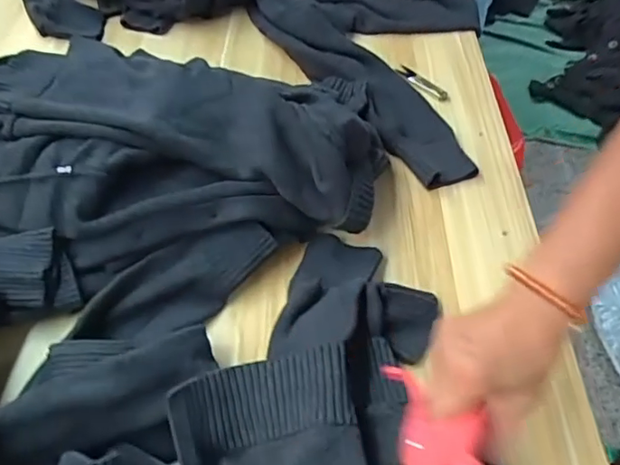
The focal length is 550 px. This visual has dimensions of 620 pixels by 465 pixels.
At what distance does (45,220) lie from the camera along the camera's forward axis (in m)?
0.561

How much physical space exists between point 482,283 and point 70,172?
1.471ft

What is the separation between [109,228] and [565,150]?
5.355ft

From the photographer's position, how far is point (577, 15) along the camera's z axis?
2.275 meters

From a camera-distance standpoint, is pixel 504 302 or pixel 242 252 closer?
pixel 504 302

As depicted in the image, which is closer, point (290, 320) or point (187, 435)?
point (187, 435)

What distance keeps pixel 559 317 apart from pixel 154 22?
2.505 ft

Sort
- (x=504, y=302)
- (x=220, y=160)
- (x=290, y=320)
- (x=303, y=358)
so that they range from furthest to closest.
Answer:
(x=220, y=160)
(x=290, y=320)
(x=303, y=358)
(x=504, y=302)

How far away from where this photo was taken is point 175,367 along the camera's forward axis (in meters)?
0.461

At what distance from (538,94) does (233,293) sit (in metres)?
1.722

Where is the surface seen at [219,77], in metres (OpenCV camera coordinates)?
(-0.103, -0.175, 0.618)

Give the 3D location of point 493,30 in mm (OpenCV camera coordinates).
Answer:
(717, -794, 2211)

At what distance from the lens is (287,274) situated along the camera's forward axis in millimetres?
605

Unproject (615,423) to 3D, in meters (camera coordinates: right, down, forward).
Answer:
(0.674, 0.424, 1.223)

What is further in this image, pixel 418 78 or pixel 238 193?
pixel 418 78

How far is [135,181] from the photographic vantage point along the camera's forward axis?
56.9 cm

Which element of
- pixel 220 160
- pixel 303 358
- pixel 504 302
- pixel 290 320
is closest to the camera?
pixel 504 302

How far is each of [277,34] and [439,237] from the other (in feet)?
1.401

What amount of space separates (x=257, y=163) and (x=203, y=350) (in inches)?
8.19

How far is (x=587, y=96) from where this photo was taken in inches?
75.87

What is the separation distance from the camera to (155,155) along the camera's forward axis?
57.5 centimetres

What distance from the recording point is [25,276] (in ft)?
1.717

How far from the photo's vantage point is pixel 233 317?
0.570 metres
